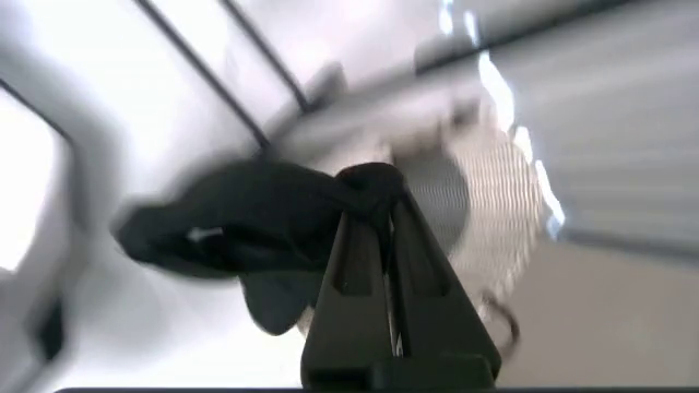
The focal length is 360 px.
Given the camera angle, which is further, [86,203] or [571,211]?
[571,211]

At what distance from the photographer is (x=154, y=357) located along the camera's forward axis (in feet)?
2.300

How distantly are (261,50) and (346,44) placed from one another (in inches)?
9.59

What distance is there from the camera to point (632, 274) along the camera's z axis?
1.096m

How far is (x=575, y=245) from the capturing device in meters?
1.262

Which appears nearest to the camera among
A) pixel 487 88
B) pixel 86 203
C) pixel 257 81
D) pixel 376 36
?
pixel 86 203

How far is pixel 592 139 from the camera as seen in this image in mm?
1172

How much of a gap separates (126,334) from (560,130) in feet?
4.535

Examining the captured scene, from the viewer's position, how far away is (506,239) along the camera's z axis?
693 millimetres

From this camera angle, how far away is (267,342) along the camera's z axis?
0.828 metres

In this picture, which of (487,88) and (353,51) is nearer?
(353,51)

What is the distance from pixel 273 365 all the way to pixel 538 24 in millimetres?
837

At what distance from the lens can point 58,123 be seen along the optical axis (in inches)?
24.04

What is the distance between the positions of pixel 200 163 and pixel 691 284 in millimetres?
1360

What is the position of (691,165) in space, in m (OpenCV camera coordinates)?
(1.027, -0.085, 1.039)

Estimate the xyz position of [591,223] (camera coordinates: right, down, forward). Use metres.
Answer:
(0.994, 0.118, 1.421)

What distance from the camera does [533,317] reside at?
1.194m

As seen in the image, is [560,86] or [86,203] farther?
[560,86]

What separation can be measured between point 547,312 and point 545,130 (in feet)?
2.078

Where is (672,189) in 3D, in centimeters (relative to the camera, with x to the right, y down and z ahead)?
(104.7, -1.5, 112.2)

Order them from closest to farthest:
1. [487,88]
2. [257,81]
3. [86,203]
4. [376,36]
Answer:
[86,203], [257,81], [376,36], [487,88]

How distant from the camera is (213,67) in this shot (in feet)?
2.471

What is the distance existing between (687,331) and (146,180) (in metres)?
1.390
